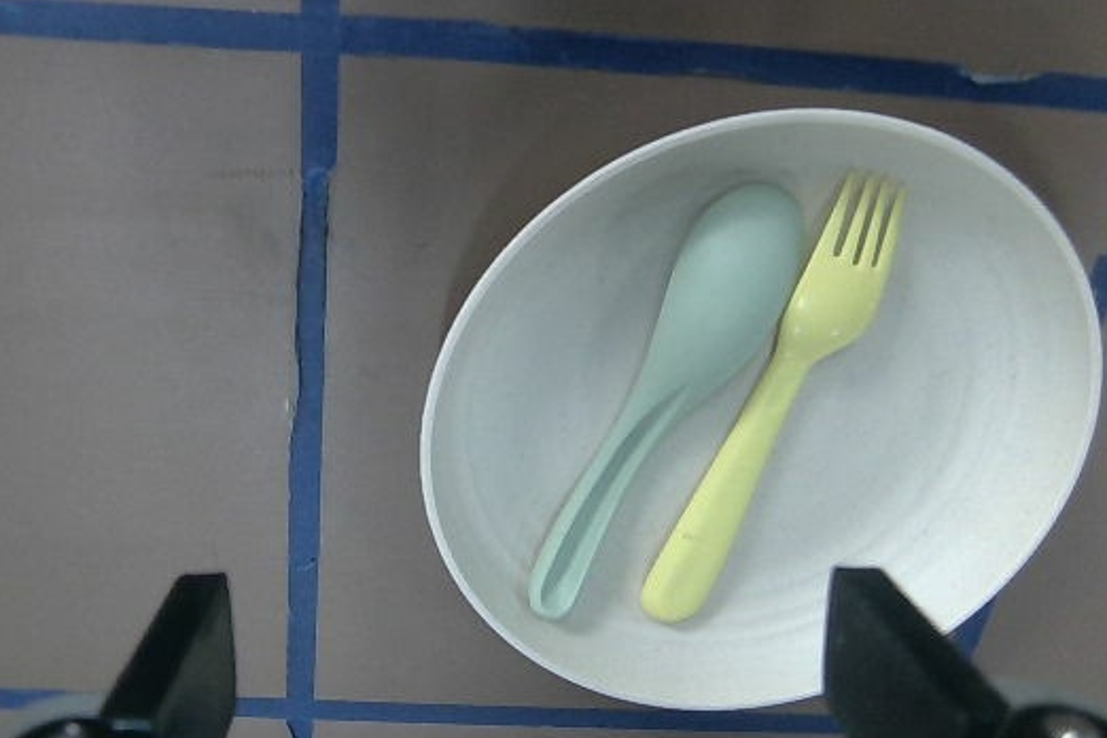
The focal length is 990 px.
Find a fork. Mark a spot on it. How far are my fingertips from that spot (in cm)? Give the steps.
Where the fingertips would meet: pixel (527, 589), depth ≈ 15.9 cm
Fork: pixel (832, 308), depth ≈ 27.6 cm
Forward = object depth − fingertip depth = 27.6 − 15.9 = 11.7 cm
Right of the fingertips ≈ 9.3 cm
Down from the fingertips ≈ -5.0 cm
Distance = √(forward² + right² + down²) = √(11.7² + 9.3² + (-5.0)²) = 15.8 cm
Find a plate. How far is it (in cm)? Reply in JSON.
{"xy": [927, 463], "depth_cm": 31.7}
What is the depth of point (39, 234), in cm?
27.8
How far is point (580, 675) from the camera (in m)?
0.318
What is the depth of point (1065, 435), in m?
0.295
